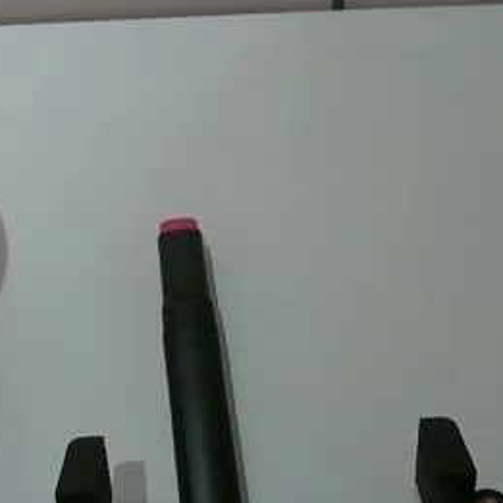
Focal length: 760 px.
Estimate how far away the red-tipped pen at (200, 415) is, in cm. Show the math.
Physical size ≈ 1.4 cm
Edge pixels: (172, 418), (230, 413)
Size in pixels = √((230 - 172)² + (418 - 413)²) = 58 px
Distance = focal length · physical size / size in pixels = 760 · 1.4 / 58 = 18.3 cm
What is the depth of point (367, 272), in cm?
22.4
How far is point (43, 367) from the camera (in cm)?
21.1
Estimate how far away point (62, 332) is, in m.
0.22
